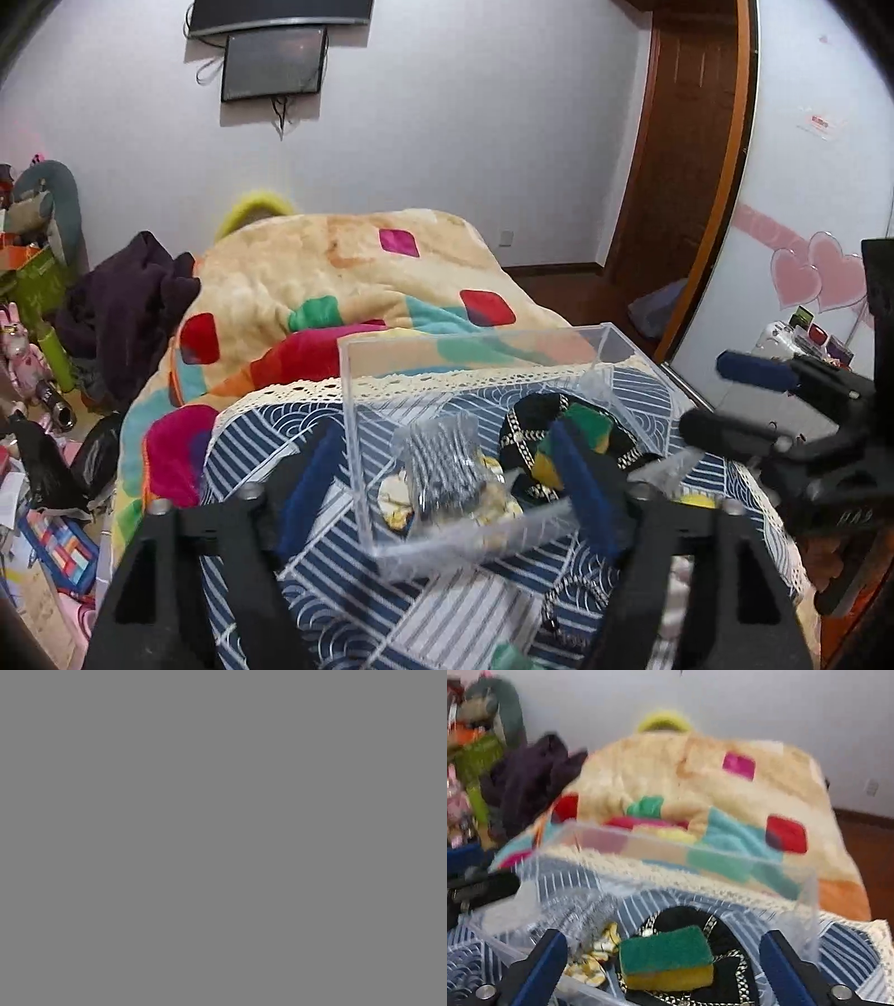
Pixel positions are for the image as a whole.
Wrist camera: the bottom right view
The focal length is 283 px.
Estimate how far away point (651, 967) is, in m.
0.18
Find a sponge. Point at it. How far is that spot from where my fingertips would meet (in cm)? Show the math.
Where the fingertips would meet: at (664, 941), depth ≈ 12.9 cm
Sponge: at (667, 957), depth ≈ 18.6 cm
Ahead = object depth − fingertip depth = 18.6 − 12.9 = 5.7 cm
Right of the fingertips ≈ 0.3 cm
Down from the fingertips ≈ 2.8 cm
Total distance = √(ahead² + right² + down²) = √(5.7² + 0.3² + 2.8²) = 6.4 cm
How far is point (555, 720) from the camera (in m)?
1.45
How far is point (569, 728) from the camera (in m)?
1.47
